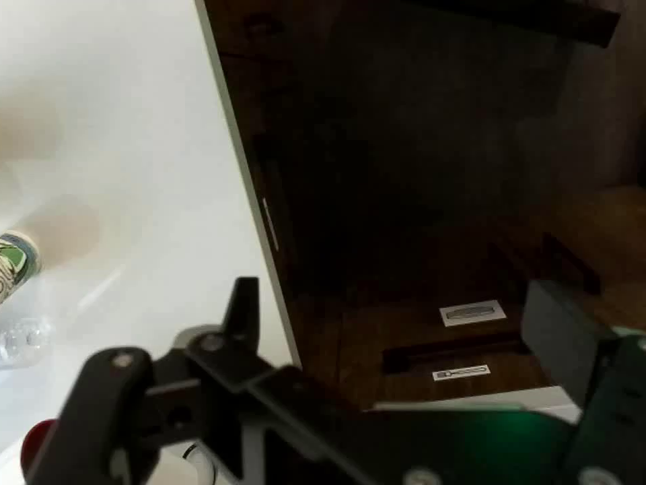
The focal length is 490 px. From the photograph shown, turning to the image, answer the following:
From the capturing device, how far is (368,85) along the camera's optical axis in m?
1.28

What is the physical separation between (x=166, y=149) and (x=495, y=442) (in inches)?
18.53

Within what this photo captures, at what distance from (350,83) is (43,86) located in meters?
0.91

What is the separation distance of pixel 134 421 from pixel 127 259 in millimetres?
480

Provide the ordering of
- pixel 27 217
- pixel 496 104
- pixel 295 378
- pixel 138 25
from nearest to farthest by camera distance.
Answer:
pixel 295 378 → pixel 138 25 → pixel 27 217 → pixel 496 104

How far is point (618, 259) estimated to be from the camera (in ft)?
2.96

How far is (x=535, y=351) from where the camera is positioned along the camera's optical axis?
0.16 meters

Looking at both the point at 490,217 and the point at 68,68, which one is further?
the point at 490,217

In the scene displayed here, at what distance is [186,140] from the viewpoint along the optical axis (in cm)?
49.6

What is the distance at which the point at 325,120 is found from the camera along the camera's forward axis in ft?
4.31

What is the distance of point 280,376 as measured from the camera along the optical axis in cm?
9.6

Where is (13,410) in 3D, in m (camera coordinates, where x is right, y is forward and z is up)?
(-0.403, 0.619, -0.218)

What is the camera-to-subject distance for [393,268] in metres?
1.10

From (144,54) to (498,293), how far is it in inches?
26.23

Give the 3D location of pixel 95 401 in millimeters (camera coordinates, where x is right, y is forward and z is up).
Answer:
(-44, 93, -31)

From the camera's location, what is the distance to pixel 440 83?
126.8cm

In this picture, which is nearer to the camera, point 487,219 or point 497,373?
point 497,373

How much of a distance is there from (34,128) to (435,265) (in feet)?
2.60

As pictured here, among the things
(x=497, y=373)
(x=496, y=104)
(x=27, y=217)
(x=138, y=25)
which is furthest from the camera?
(x=496, y=104)

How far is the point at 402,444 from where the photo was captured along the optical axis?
7.7 cm

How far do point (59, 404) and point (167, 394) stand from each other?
60.9 cm

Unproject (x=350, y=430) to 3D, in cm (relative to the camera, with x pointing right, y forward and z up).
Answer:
(0.4, 8.1, -3.1)

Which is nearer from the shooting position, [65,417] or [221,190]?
[65,417]
